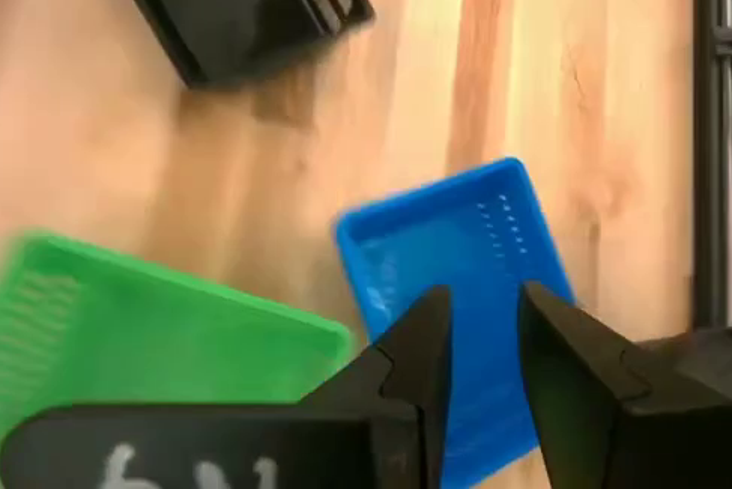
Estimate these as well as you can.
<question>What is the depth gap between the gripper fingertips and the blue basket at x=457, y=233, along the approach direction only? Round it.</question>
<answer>About 0.21 metres.</answer>
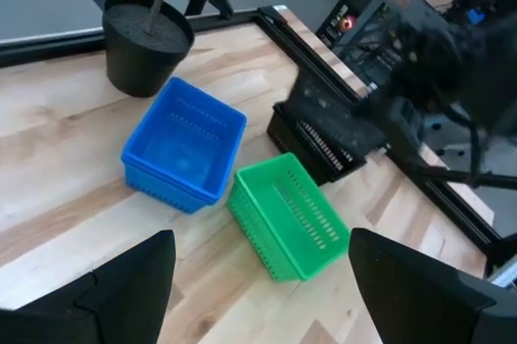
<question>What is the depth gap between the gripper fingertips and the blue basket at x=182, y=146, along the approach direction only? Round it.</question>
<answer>About 0.35 metres.</answer>
